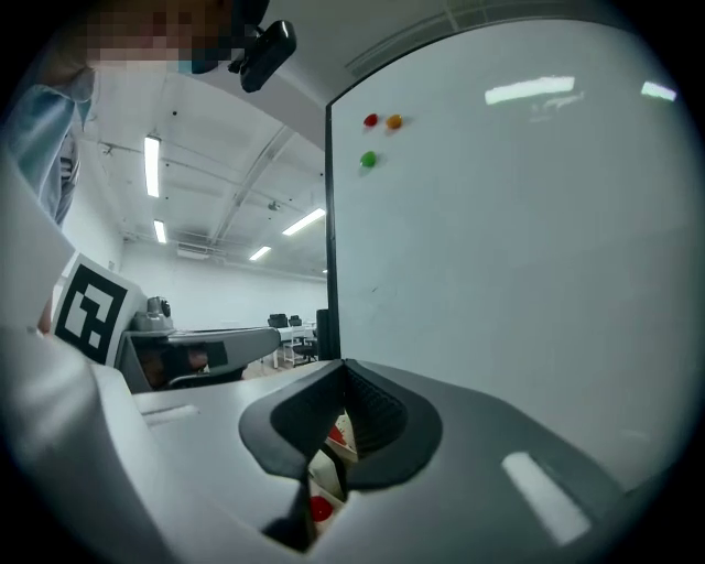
Operator: For this image, determine the depth of the point at 300,275. Roughly is fine.
Robot: 5390 millimeters
Operator: Work out which of the point at 389,282 and the point at 293,266 is closer to the camera.
Robot: the point at 389,282
Operator: Which of these is closer to the viewer: the point at 468,326 or the point at 306,173?
Robot: the point at 468,326
Operator: What depth does the camera see the point at 455,346 at? Roughly is fine.
Robot: 141 millimeters
Operator: Give me the direct distance from the point at 306,173 to the point at 464,335. Roughly is fine.
Robot: 3241 millimeters
Operator: Need depth of the point at 464,335 from the camera. Roughly is fine.
Robot: 138 millimeters
